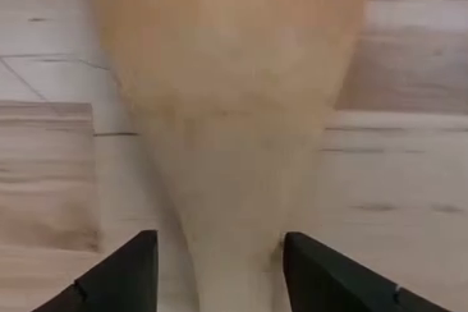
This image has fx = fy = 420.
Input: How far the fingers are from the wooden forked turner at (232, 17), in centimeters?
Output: 5.8 cm
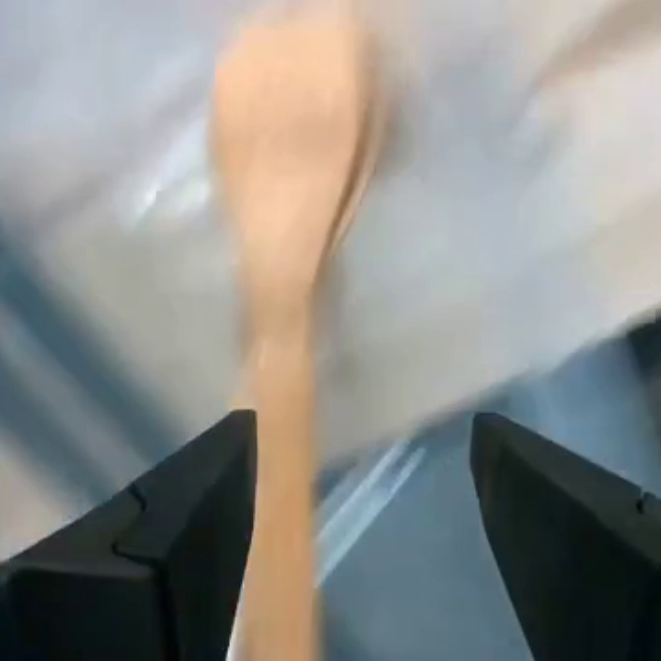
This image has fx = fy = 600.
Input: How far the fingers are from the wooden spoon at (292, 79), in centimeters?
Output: 16.7 cm
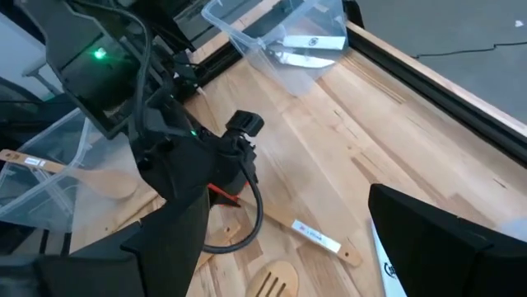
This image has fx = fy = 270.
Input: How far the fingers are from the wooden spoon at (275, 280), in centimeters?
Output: 27.8 cm
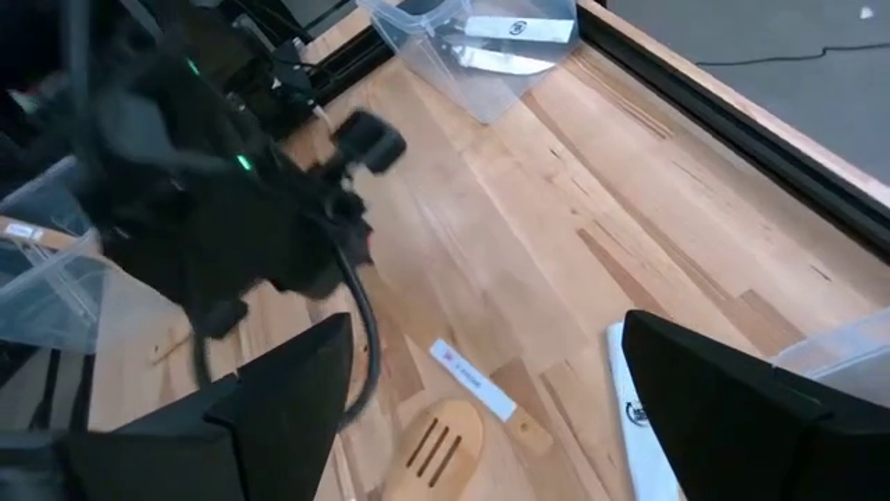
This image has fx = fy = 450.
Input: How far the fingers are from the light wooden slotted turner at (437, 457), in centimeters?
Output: 26.7 cm
